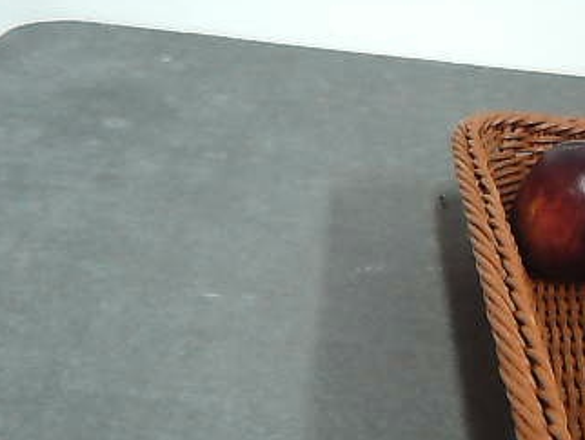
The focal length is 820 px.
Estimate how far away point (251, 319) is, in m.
0.355
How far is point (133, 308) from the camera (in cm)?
35.3
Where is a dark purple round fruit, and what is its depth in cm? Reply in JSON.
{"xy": [580, 215], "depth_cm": 36.1}
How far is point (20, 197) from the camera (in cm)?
42.6
